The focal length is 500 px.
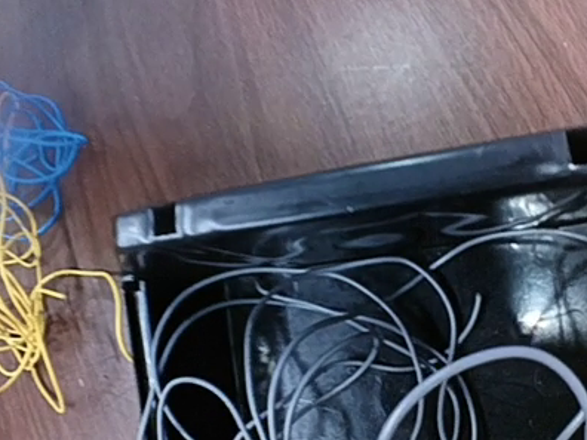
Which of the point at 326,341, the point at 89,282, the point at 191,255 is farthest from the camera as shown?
the point at 89,282

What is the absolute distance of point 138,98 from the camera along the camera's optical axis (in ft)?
0.736

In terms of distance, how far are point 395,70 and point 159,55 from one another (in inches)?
4.44

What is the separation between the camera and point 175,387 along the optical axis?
153 mm

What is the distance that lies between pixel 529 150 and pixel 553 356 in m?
0.079

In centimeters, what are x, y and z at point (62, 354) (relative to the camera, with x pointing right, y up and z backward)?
(-11.4, -6.4, -22.3)

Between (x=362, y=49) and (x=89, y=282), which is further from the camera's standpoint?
(x=89, y=282)

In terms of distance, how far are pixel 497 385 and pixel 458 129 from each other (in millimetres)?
89

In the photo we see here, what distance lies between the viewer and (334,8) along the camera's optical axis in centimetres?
19.2

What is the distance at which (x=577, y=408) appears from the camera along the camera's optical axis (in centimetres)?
13.7

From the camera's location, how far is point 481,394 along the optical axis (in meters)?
0.150

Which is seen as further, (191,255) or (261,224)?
(191,255)

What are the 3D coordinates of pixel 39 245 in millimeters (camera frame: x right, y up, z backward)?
(-132, -12, -238)

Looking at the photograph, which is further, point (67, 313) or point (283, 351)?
point (67, 313)

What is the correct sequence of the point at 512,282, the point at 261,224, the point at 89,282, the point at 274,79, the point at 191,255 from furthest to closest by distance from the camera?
the point at 89,282 → the point at 274,79 → the point at 512,282 → the point at 191,255 → the point at 261,224

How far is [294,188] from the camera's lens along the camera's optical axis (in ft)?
0.330

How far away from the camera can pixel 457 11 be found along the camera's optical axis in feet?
0.567

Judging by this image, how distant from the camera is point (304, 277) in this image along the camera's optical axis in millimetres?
171

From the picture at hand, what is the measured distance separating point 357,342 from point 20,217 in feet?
0.634

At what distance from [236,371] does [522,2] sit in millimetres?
176

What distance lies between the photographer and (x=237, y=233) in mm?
106

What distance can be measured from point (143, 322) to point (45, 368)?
0.384ft

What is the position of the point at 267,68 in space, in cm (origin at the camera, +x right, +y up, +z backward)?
(-1.2, 6.1, -20.0)
